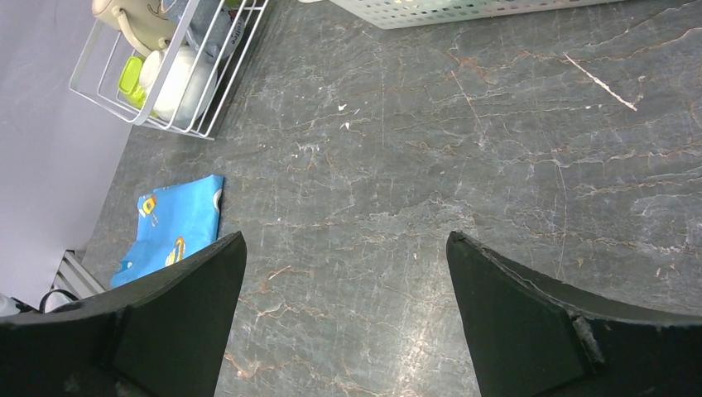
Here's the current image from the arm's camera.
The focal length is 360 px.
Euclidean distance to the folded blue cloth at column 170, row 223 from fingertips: 43 cm
